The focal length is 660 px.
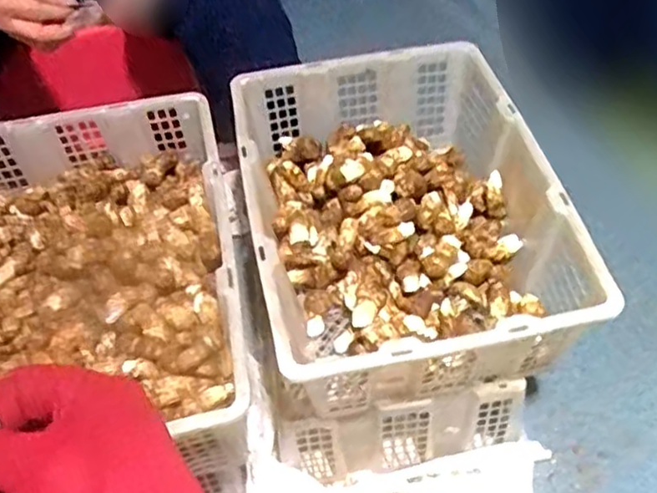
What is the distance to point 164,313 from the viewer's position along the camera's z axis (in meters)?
0.76

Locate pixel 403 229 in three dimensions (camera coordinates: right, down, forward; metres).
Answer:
(0.096, -0.022, 0.846)

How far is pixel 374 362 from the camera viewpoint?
630 millimetres

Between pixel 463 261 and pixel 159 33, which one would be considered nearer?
pixel 463 261

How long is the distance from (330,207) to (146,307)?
10.76 inches

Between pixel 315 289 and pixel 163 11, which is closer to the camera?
pixel 315 289

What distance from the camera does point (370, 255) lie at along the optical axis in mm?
849

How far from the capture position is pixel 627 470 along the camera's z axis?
86.4 centimetres

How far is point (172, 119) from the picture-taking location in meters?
0.90

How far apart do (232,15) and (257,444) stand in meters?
0.80

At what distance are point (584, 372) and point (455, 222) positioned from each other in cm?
31.2

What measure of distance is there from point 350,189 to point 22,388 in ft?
1.93

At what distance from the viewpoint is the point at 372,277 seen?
84.6 centimetres

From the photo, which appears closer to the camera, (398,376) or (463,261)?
(398,376)

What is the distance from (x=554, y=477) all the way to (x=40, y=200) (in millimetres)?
781

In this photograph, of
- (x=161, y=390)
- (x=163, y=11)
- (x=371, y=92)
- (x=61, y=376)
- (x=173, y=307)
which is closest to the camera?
(x=61, y=376)

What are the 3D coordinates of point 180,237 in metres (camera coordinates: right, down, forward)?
(-0.178, -0.011, 0.813)

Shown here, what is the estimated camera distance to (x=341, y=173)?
0.85m

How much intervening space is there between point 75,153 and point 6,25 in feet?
0.63

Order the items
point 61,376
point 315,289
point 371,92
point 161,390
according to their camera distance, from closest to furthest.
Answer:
point 61,376, point 161,390, point 315,289, point 371,92

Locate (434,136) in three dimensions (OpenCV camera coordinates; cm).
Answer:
(16.3, -16.8, 101.1)

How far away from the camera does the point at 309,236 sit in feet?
2.81

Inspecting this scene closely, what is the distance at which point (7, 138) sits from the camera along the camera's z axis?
90.8 cm
